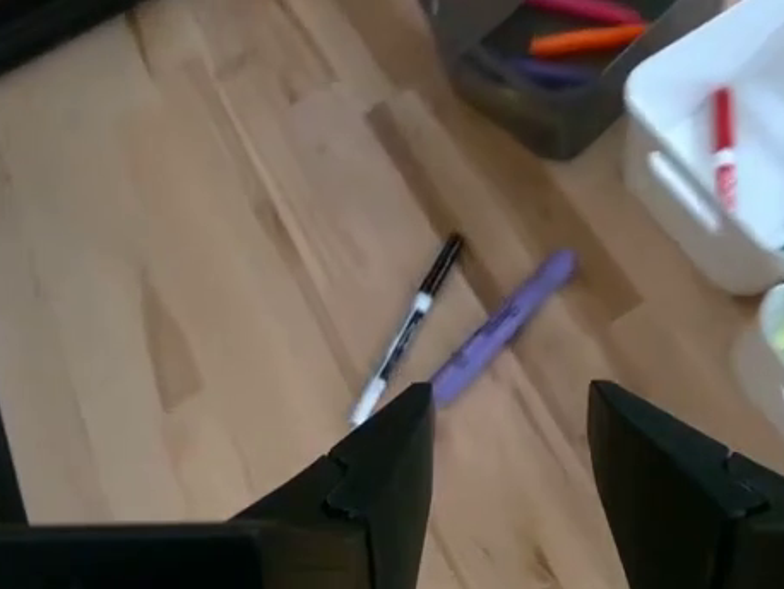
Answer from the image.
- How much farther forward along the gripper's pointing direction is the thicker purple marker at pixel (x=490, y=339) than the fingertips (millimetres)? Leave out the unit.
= 209
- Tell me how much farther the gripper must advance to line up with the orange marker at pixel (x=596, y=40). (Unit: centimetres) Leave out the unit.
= 34.2
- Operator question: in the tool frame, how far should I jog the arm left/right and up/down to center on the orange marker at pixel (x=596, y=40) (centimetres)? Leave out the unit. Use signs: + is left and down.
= -8.3, -9.7
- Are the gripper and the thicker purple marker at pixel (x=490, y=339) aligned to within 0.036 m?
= No.
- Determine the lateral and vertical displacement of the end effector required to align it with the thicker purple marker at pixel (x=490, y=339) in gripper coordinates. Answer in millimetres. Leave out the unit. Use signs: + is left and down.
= -5, 78
